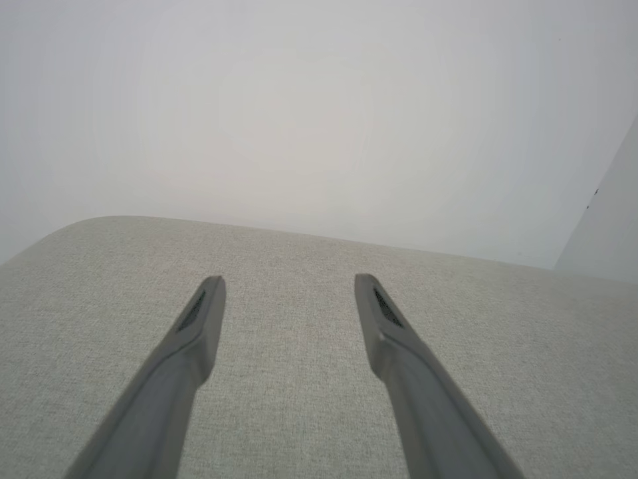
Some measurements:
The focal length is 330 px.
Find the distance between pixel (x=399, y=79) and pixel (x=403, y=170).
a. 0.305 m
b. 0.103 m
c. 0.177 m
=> c. 0.177 m
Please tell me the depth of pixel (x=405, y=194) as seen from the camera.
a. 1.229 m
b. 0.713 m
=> b. 0.713 m
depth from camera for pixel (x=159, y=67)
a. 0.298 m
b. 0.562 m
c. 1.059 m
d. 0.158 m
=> b. 0.562 m
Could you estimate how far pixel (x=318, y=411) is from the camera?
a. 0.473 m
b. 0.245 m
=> b. 0.245 m
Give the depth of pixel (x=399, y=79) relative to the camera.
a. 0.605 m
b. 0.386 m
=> a. 0.605 m
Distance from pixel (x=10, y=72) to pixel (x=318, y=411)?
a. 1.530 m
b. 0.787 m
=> b. 0.787 m
